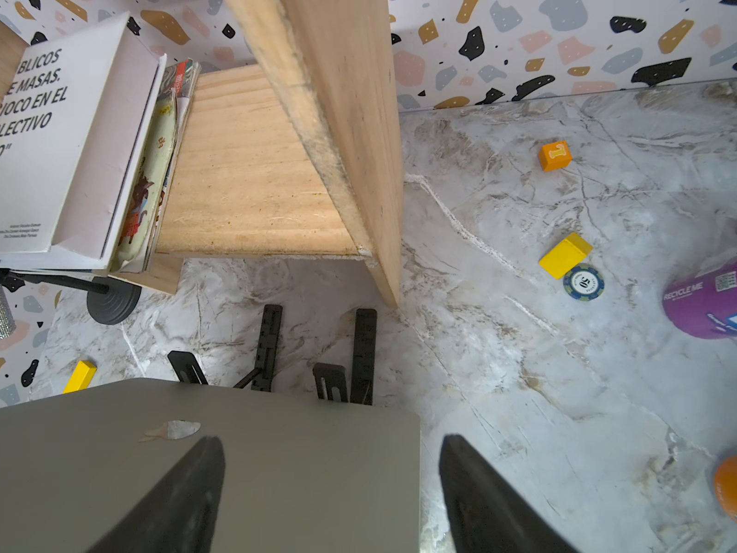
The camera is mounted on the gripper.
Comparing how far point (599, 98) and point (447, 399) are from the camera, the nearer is point (447, 399).
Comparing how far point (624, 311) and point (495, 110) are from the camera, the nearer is point (624, 311).
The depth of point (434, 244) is 46cm.
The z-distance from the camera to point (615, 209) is 43cm.
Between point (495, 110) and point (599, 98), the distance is 13cm.
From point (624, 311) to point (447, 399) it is 22cm.
